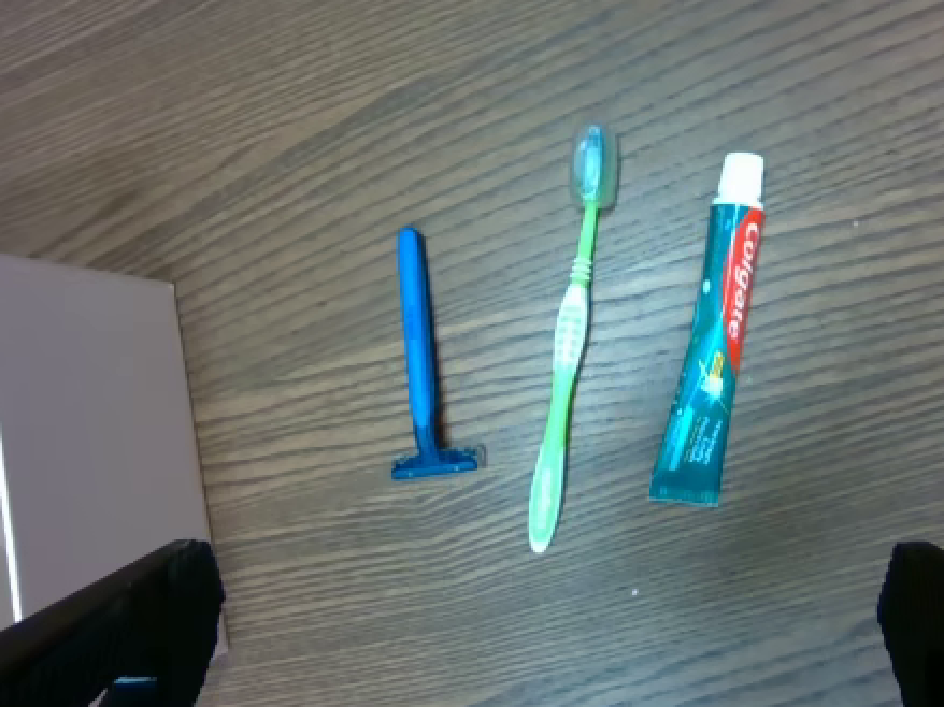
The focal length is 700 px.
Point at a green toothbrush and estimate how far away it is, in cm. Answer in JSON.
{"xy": [596, 147], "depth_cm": 30.1}
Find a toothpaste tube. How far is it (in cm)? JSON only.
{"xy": [687, 478], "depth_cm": 28.7}
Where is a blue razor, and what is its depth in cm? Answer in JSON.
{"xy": [439, 460], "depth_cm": 31.3}
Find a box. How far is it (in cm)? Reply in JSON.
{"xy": [33, 478], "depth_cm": 26.9}
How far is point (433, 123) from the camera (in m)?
0.336
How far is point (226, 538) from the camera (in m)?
0.343
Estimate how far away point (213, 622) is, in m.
0.097
